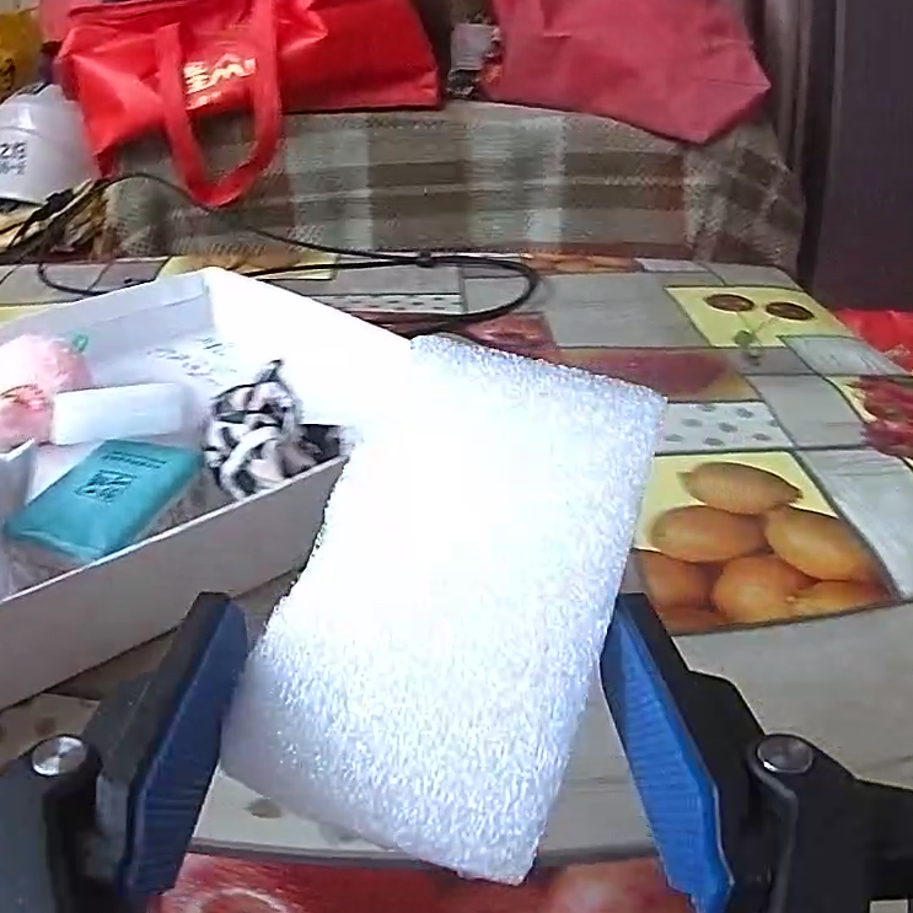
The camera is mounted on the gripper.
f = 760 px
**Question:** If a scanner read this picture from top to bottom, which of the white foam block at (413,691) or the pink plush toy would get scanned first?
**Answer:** the pink plush toy

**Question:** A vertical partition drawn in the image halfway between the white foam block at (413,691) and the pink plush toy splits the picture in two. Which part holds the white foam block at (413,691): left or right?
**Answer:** right

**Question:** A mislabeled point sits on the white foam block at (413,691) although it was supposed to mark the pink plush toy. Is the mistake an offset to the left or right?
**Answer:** right

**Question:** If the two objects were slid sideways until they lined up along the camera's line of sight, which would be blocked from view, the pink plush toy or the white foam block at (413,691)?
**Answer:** the pink plush toy

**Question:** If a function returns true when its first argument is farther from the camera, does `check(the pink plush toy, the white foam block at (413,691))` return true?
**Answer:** yes

